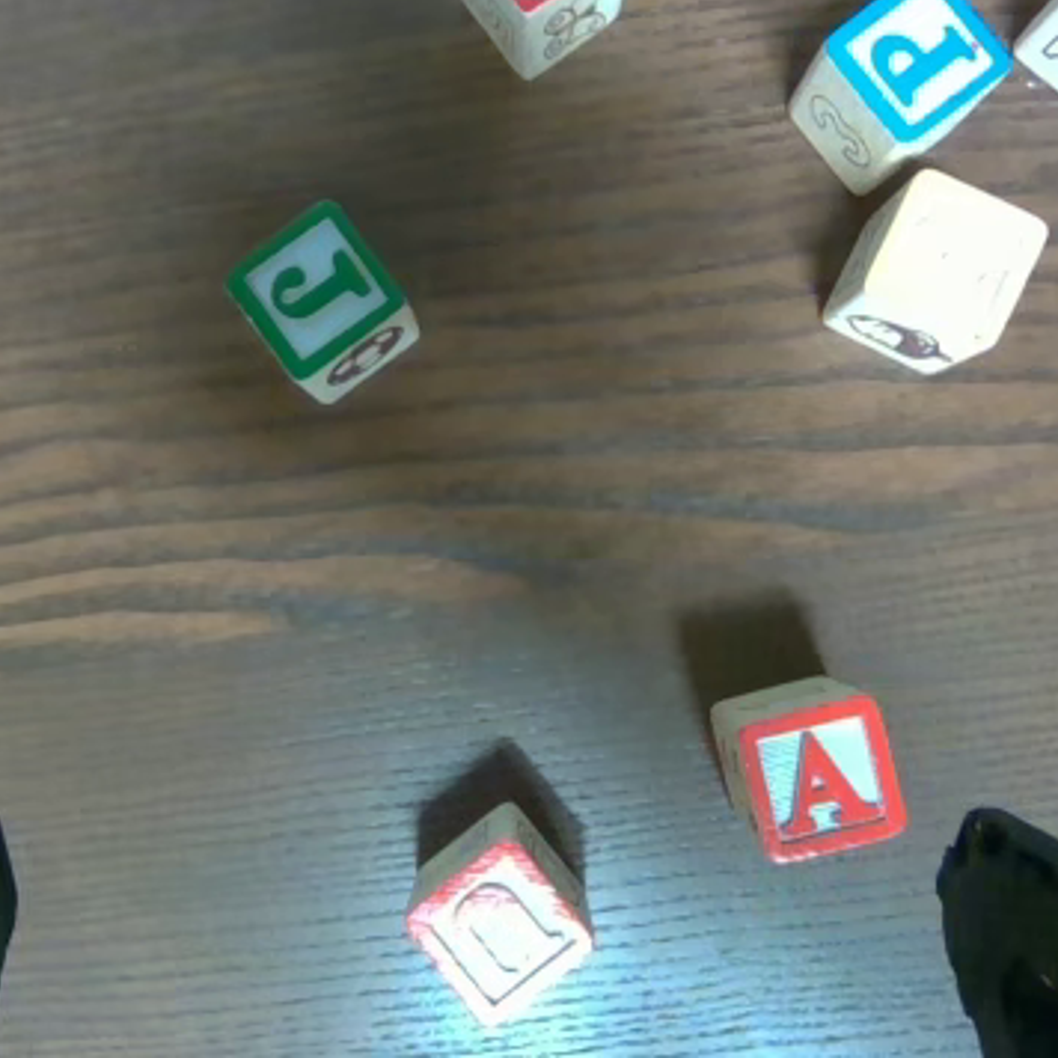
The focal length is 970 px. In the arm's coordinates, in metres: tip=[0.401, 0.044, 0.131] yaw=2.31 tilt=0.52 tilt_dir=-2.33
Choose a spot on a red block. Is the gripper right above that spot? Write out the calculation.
Red block: pixel (500, 910)
Where the gripper would land: (485, 703)
Gap right in the image ≈ 0.005 m
Gap up in the image ≈ -0.039 m
Image right, in the arm's axes = (cos(yaw), sin(yaw)) = (cos(2.31), sin(2.31)) = (-0.674, 0.739)
Image up, in the arm's axes = (-sin(yaw), cos(yaw)) = (-0.739, -0.674)
Move = gap right · image right + gap up · image up = 0.005 · (-0.674, 0.739) + (-0.039) · (-0.739, -0.674) = (0.025, 0.030) m
Target = tip + move = (0.401, 0.044) + (0.025, 0.030) = (0.426, 0.074) m
Length of the move = √(0.025² + 0.030²) = 0.039 m
Lined up (within 0.02 m)? 0.039 ≥ 0.02, so no
